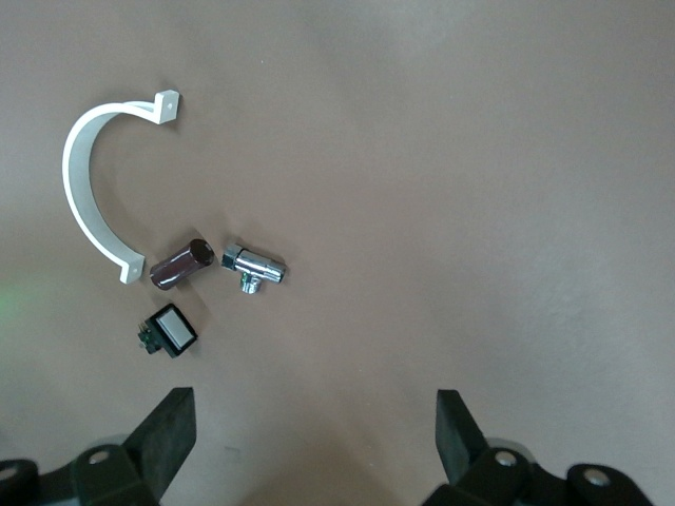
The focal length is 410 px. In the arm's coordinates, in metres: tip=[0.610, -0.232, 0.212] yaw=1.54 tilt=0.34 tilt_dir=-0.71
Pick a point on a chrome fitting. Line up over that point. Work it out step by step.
Chrome fitting: at (254, 267)
Spot straight below the gripper: (380, 246)
Error right in the image ≈ -0.114 m
Error up in the image ≈ -0.022 m
Image right, in the arm's axes = (cos(yaw), sin(yaw)) = (cos(1.54), sin(1.54)) = (0.031, 1.000)
Image up, in the arm's axes = (-sin(yaw), cos(yaw)) = (-1.000, 0.031)
Move = error right · image right + error up · image up = -0.114 · (0.031, 1.000) + (-0.022) · (-1.000, 0.031) = (0.018, -0.115) m
New position = tip + move = (0.610, -0.232) + (0.018, -0.115) = (0.628, -0.347) m
Distance to move = √(0.018² + (-0.115)²) = 0.116 m
Already lined up (within 0.02 m)? 0.116 ≥ 0.02, so no
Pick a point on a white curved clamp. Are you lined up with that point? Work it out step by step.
White curved clamp: at (79, 200)
Spot straight below the gripper: (380, 246)
Error right in the image ≈ -0.295 m
Error up in the image ≈ 0.035 m
Image right, in the arm's axes = (cos(yaw), sin(yaw)) = (cos(1.54), sin(1.54)) = (0.031, 1.000)
Image up, in the arm's axes = (-sin(yaw), cos(yaw)) = (-1.000, 0.031)
Move = error right · image right + error up · image up = -0.295 · (0.031, 1.000) + 0.035 · (-1.000, 0.031) = (-0.044, -0.294) m
New position = tip + move = (0.610, -0.232) + (-0.044, -0.294) = (0.566, -0.526) m
Distance to move = √((-0.044)² + (-0.294)²) = 0.297 m
Lined up (within 0.02 m)? 0.297 ≥ 0.02, so no
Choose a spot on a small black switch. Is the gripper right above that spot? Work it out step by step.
Small black switch: at (169, 330)
Spot straight below the gripper: (380, 246)
Error right in the image ≈ -0.218 m
Error up in the image ≈ -0.100 m
Image right, in the arm's axes = (cos(yaw), sin(yaw)) = (cos(1.54), sin(1.54)) = (0.031, 1.000)
Image up, in the arm's axes = (-sin(yaw), cos(yaw)) = (-1.000, 0.031)
Move = error right · image right + error up · image up = -0.218 · (0.031, 1.000) + (-0.100) · (-1.000, 0.031) = (0.093, -0.221) m
New position = tip + move = (0.610, -0.232) + (0.093, -0.221) = (0.703, -0.453) m
Distance to move = √(0.093² + (-0.221)²) = 0.240 m
Lined up (within 0.02 m)? 0.240 ≥ 0.02, so no
